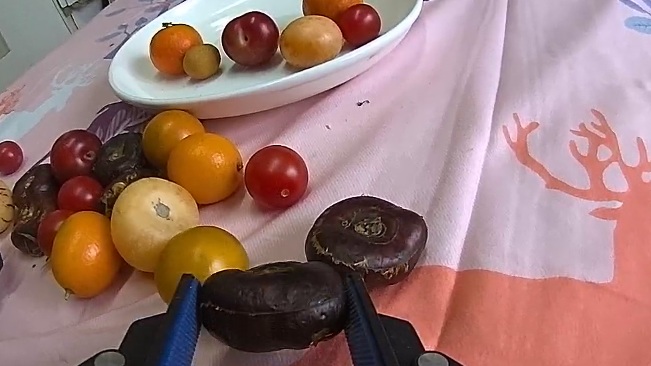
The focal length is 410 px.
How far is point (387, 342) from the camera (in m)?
0.082
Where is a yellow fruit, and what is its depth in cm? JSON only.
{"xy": [198, 251], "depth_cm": 14.5}
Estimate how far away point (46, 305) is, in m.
0.186
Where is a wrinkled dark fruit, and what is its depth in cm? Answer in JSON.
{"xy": [276, 305], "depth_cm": 10.6}
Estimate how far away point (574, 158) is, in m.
0.156
